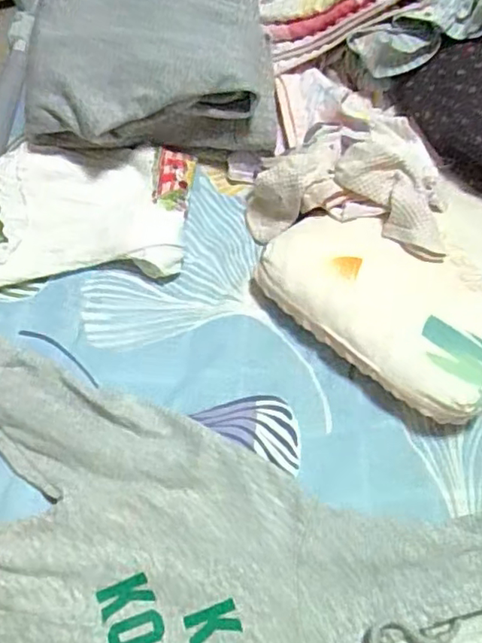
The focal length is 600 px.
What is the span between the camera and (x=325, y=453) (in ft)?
1.774

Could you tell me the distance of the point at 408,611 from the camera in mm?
460

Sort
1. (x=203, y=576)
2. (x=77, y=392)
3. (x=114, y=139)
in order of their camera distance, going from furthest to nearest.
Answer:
(x=114, y=139)
(x=77, y=392)
(x=203, y=576)

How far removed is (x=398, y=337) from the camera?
0.532 meters

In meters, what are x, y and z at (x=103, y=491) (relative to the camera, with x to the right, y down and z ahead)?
(-0.117, 0.144, 0.525)

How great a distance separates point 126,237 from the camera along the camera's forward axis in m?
0.618

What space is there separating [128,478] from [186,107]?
366 mm

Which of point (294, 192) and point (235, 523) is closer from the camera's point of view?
point (235, 523)

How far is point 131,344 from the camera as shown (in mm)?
599

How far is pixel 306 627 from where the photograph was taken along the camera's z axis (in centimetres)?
46.7

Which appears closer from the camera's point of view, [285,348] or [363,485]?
[363,485]

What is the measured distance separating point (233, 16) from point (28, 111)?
246mm

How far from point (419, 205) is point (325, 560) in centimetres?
33.9

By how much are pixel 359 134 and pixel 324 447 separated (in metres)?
0.343

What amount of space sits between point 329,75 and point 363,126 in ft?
0.299

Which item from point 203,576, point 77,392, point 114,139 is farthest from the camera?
point 114,139

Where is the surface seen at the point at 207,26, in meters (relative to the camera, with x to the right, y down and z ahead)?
(-0.036, -0.314, 0.622)

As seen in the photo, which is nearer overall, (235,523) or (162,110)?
(235,523)

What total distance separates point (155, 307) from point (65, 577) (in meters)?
0.257

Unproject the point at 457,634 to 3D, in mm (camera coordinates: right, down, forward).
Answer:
(166, 239, 463)

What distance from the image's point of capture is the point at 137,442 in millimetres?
532

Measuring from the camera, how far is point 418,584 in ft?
1.527

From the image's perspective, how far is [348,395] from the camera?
57.0 centimetres
